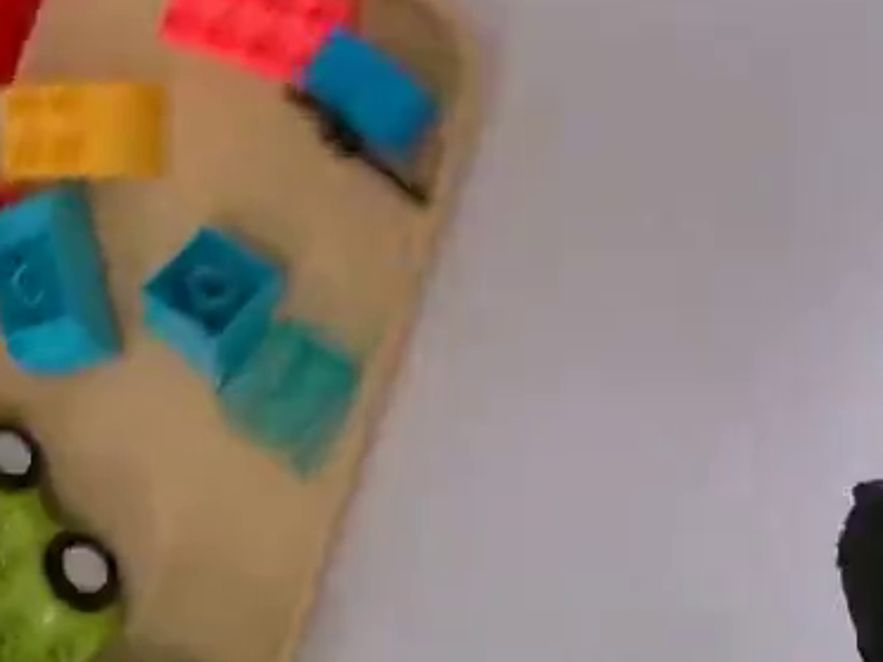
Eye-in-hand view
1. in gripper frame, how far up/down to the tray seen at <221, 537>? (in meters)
0.166 down
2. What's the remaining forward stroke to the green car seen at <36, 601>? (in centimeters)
14.5
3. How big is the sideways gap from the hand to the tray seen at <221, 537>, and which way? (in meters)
0.058 left
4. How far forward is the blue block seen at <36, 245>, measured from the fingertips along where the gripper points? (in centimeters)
20.3
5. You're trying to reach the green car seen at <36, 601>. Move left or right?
left
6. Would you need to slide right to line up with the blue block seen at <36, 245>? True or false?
false
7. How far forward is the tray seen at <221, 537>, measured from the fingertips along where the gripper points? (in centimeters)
15.9
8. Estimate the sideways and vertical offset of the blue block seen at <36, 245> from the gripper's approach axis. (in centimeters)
12.0 left and 7.8 down
